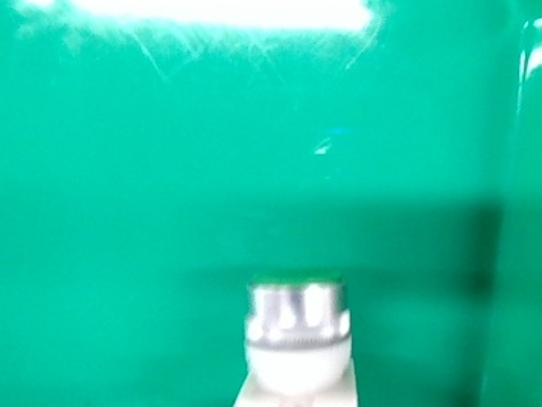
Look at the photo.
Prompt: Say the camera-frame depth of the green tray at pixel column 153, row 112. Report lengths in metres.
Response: 0.186 m

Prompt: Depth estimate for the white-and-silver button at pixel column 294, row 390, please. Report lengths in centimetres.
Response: 13.9 cm

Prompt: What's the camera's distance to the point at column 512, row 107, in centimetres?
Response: 17.0 cm

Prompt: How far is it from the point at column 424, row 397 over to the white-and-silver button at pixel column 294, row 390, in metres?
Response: 0.069 m

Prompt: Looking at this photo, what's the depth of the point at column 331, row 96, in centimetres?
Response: 17.7 cm

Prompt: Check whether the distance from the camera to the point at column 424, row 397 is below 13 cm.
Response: No

